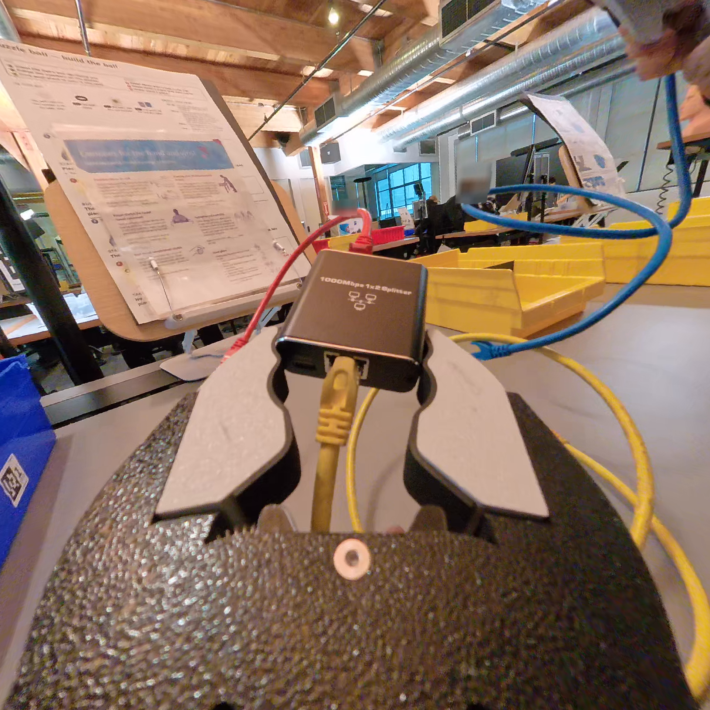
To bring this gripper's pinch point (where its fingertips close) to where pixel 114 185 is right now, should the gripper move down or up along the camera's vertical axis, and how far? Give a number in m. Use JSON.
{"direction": "up", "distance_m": 0.221}

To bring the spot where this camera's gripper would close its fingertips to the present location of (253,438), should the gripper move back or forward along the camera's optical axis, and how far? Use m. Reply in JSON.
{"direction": "back", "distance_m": 0.069}

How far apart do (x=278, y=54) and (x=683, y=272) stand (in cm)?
515.7

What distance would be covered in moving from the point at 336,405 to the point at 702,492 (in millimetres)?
237

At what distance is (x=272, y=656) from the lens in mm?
40

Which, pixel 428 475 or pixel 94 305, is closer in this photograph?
pixel 428 475

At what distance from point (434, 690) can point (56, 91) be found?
2.278 ft

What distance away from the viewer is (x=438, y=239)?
11.999 ft

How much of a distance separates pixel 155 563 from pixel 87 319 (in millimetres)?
1711

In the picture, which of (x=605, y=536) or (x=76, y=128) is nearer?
(x=605, y=536)

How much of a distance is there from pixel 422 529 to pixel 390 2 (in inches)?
199.32

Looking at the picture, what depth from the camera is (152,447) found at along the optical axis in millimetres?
72

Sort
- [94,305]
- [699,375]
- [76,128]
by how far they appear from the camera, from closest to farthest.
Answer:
[699,375] < [94,305] < [76,128]

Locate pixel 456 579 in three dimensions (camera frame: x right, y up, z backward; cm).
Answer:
(1.6, -3.5, -4.7)

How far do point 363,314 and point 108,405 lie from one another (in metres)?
0.479

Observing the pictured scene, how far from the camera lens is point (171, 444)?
0.073 meters

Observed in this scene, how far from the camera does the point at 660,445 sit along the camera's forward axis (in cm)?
21.4

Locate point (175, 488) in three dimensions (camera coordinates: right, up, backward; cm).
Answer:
(-3.8, -2.8, -6.3)

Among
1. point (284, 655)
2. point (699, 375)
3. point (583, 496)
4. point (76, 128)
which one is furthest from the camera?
point (76, 128)

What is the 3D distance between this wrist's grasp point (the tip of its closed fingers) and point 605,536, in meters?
0.109

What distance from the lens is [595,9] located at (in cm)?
372.3

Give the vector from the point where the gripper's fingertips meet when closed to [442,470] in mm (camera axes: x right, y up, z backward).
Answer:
(20, -37, 76)

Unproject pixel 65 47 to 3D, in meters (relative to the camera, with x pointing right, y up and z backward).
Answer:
(-3.416, 3.635, -3.517)

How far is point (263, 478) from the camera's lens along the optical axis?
2.59 inches

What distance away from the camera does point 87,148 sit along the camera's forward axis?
0.403 m

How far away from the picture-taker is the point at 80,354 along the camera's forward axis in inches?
26.87

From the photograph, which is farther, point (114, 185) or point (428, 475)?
point (114, 185)
